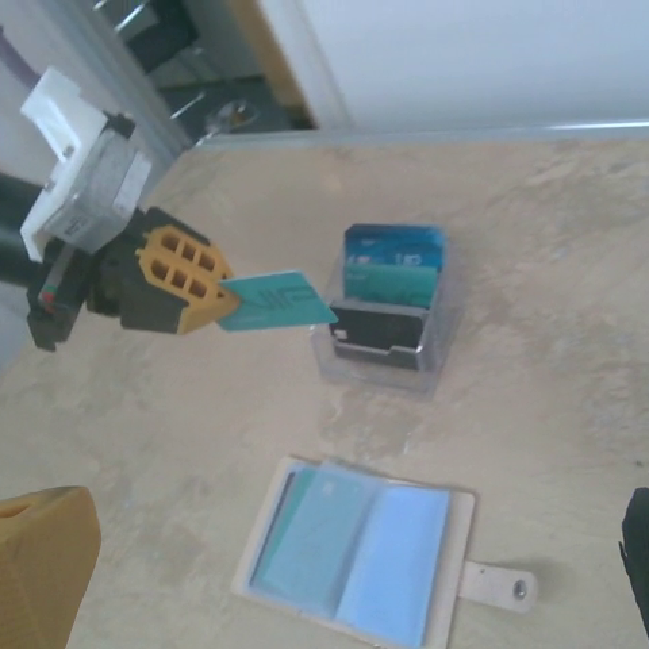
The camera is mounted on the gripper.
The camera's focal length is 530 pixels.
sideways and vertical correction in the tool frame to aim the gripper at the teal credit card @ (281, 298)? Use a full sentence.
The in-plane displacement from the gripper axis to the teal credit card @ (281, 298) amounts to 4.8 cm to the left and 5.7 cm down.

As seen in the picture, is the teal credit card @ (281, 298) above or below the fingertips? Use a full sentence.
In the picture, the teal credit card @ (281, 298) is above the fingertips.

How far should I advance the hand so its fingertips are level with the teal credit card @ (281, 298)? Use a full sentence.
The axial distance from the jaws to the teal credit card @ (281, 298) is 21.9 cm.

